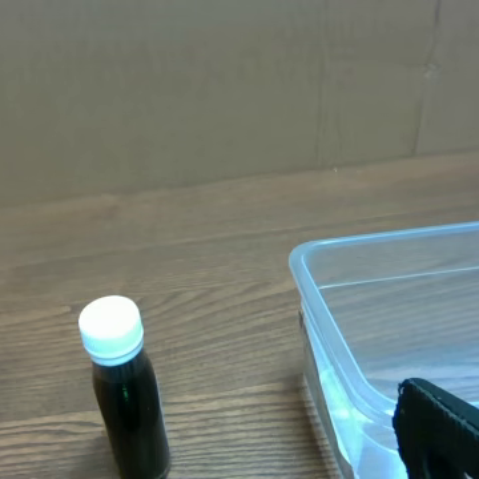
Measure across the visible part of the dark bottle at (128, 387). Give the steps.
Physical size ≈ 3.1 cm
Opposite edges: (95, 396), (156, 381)
Size in pixels = sqrt((156 - 95)^2 + (396 - 381)^2) = 63 px
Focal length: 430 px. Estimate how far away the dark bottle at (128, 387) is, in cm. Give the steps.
Distance from the camera = focal length * physical size / size in pixels = 430 * 3.1 / 63 = 21.2 cm
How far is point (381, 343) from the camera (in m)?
0.324
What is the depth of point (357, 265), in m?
0.273
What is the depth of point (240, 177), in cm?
62.6
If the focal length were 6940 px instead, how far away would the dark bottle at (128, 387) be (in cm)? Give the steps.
Distance from the camera = focal length * physical size / size in pixels = 6940 * 3.1 / 63 = 341.5 cm
